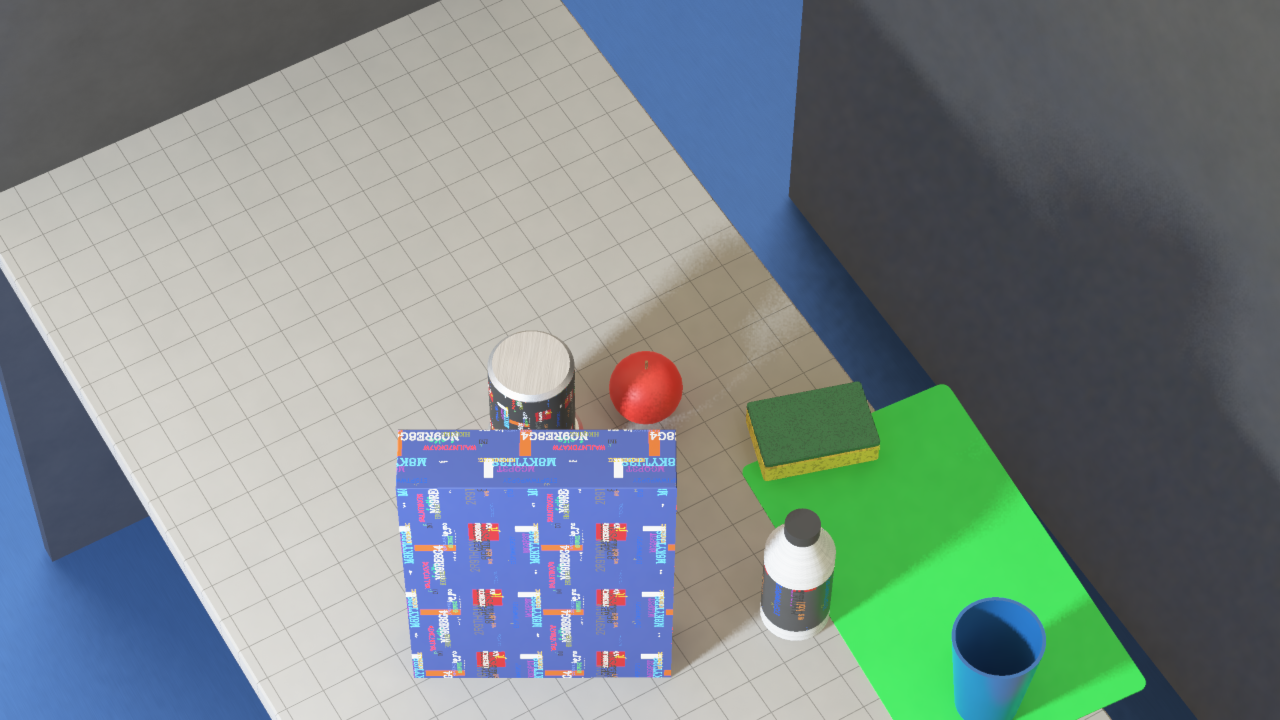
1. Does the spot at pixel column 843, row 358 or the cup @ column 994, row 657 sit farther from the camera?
The spot at pixel column 843, row 358.
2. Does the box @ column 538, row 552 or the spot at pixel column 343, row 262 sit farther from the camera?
The spot at pixel column 343, row 262.
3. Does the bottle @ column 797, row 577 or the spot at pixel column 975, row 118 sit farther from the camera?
The spot at pixel column 975, row 118.
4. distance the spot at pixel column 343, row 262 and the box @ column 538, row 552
0.52 m.
